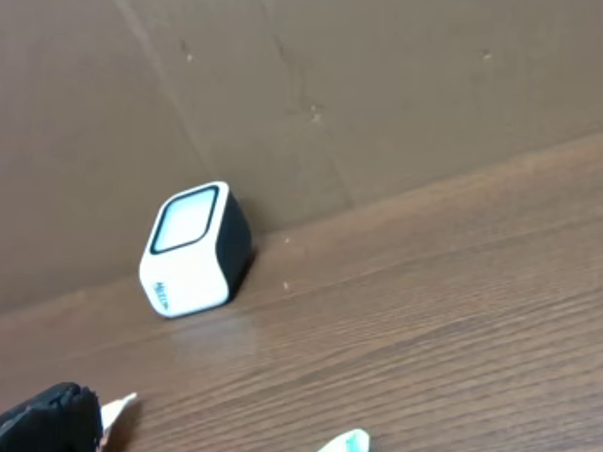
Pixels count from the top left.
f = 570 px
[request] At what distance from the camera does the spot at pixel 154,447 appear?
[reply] 0.436 meters
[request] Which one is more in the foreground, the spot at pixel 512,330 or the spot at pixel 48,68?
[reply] the spot at pixel 512,330
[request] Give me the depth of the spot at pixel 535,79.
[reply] 0.541 meters
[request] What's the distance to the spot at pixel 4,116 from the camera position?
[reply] 0.721 meters
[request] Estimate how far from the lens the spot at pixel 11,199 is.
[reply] 0.786 meters
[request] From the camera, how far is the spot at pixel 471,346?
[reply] 0.368 meters
